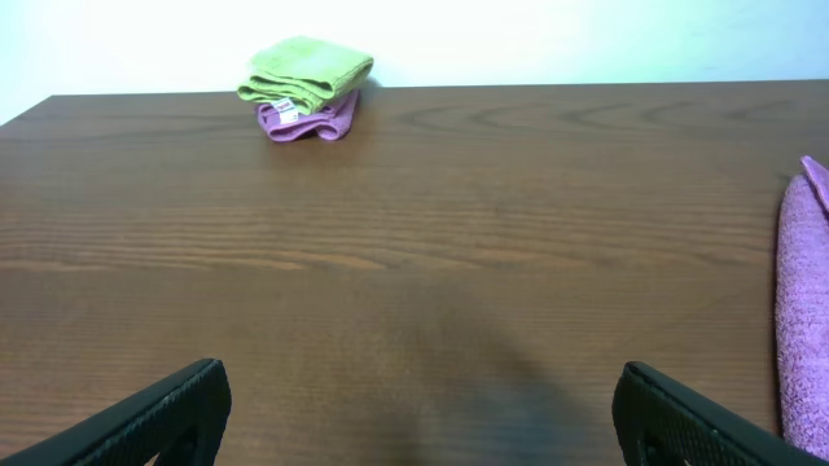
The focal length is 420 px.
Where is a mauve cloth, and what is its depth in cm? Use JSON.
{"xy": [329, 122], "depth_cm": 46.2}
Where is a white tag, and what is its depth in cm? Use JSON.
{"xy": [283, 105], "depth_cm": 45.8}
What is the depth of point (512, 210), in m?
0.37
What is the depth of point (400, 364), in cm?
26.2
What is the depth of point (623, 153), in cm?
44.0
